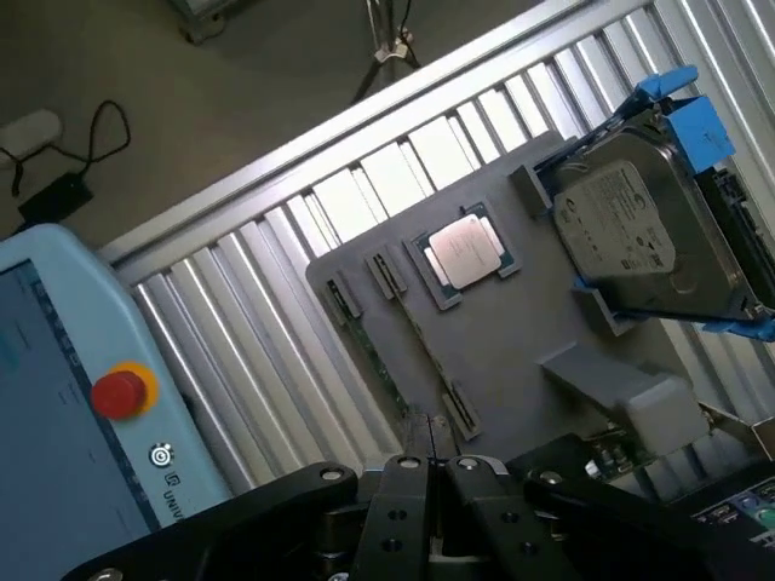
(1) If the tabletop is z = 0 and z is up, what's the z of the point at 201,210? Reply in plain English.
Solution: Relative to the tabletop, the height of the point at 201,210 is 0.0 cm.
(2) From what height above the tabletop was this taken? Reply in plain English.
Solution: The camera is 35.2 cm above the tabletop.
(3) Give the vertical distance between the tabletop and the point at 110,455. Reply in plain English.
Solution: Measured up from the tabletop, the point at 110,455 is at 3.7 cm.
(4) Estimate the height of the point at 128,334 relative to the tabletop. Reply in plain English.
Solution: The point at 128,334 is 4.2 cm above the tabletop.
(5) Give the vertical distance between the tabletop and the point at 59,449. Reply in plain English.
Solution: The point at 59,449 is 3.6 cm above the tabletop.
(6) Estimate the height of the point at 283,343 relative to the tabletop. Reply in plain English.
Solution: The point at 283,343 is 0.0 cm above the tabletop.
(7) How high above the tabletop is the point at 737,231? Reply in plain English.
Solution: Measured up from the tabletop, the point at 737,231 is at 15.8 cm.
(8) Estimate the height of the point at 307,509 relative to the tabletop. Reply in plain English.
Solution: Measured up from the tabletop, the point at 307,509 is at 25.8 cm.
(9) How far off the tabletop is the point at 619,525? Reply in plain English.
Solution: The point at 619,525 is 26.4 cm above the tabletop.
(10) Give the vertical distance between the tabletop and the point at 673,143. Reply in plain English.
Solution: Measured up from the tabletop, the point at 673,143 is at 15.8 cm.
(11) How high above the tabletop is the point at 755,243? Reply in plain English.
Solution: The point at 755,243 is 15.9 cm above the tabletop.
